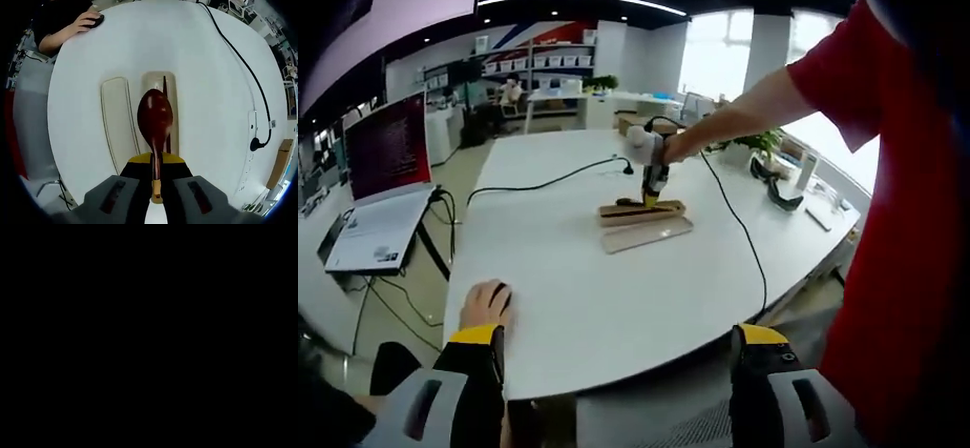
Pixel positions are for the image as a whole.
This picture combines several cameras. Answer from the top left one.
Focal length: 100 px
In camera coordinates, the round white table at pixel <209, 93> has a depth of 16.0 centimeters.
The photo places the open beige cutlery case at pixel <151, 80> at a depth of 16.4 centimeters.
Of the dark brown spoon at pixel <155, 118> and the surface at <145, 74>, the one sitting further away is the surface at <145, 74>.
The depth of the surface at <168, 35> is 17.3 centimeters.
